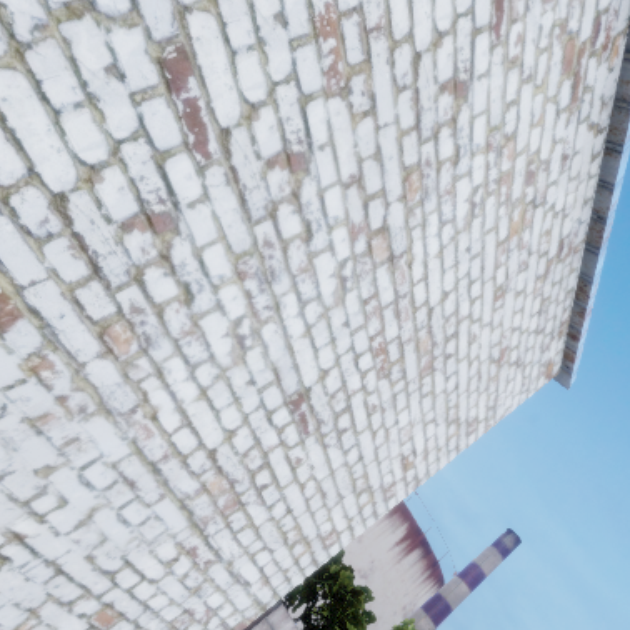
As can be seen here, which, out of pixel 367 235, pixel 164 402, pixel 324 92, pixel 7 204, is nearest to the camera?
pixel 7 204

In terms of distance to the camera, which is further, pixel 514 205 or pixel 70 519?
pixel 514 205

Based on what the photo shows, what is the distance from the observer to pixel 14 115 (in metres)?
3.66

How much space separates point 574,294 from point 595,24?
4.64 metres

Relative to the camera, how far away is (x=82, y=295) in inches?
174

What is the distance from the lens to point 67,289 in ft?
14.3

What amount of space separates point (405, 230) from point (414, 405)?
10.2 ft

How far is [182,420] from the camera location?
5.60 metres

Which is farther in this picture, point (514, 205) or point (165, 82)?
point (514, 205)

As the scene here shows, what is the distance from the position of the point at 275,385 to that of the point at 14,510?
8.61 feet

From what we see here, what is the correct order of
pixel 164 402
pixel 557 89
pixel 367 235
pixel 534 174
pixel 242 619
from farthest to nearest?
1. pixel 242 619
2. pixel 534 174
3. pixel 557 89
4. pixel 367 235
5. pixel 164 402

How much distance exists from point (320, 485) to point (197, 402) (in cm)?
289

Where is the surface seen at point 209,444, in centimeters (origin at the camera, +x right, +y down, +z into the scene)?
(-112, 143, 597)

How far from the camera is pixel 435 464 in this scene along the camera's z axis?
373 inches

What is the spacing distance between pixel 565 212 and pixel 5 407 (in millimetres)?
7370

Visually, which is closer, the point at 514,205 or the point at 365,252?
the point at 365,252

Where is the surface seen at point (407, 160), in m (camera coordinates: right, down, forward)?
(0.99, -1.58, 5.55)

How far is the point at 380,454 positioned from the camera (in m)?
8.16

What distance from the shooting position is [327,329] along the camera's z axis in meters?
6.12

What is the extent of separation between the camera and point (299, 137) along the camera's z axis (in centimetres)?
477

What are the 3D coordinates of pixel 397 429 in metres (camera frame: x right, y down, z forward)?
(1.31, 1.79, 8.08)

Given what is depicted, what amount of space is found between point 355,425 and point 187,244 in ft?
12.5

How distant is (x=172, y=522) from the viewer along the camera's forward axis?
6.26m
